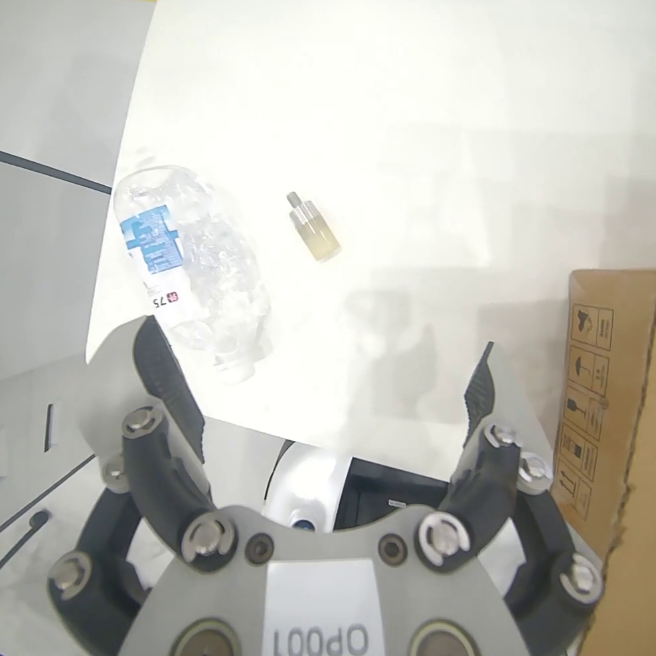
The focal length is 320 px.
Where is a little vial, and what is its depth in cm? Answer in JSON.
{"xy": [315, 232], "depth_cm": 27.1}
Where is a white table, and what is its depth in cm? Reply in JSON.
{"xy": [395, 115], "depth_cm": 26.8}
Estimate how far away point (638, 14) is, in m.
0.242
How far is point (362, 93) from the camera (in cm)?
26.6
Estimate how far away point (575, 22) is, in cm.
24.7
